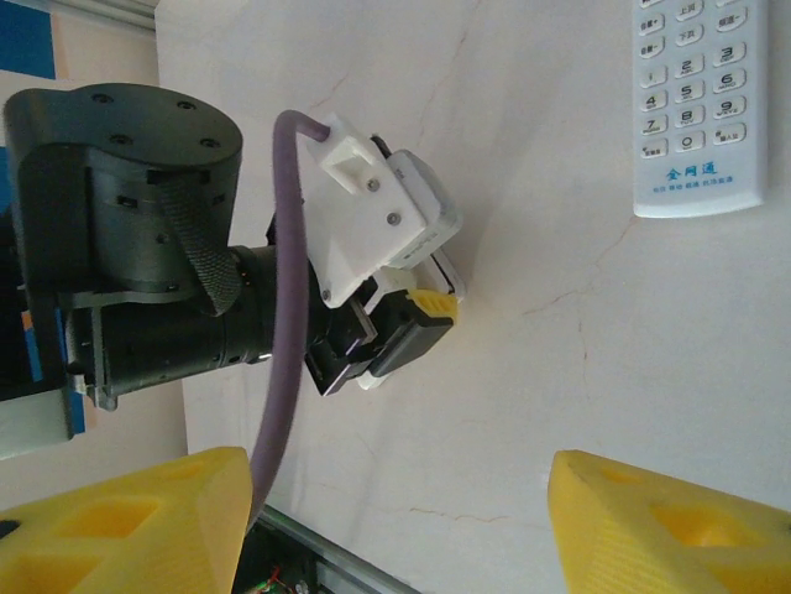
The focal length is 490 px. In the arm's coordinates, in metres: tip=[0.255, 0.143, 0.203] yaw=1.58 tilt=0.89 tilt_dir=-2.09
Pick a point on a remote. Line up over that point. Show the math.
Remote: pixel (701, 50)
Spot straight below the gripper: (700, 353)
Error right in the picture ~ 0.002 m
Error up in the picture ~ 0.127 m
Picture right, in the arm's axes = (cos(yaw), sin(yaw)) = (cos(1.58), sin(1.58)) = (-0.009, 1.000)
Picture up, in the arm's axes = (-sin(yaw), cos(yaw)) = (-1.000, -0.009)
Move = error right * picture right + error up * picture up = 0.002 * (-0.009, 1.000) + 0.127 * (-1.000, -0.009) = (-0.127, 0.001) m
New position = tip + move = (0.255, 0.143) + (-0.127, 0.001) = (0.128, 0.144) m
Length of the move = sqrt((-0.127)**2 + 0.001**2) = 0.127 m
Lined up already (within 0.02 m)? 0.127 >= 0.02, so no
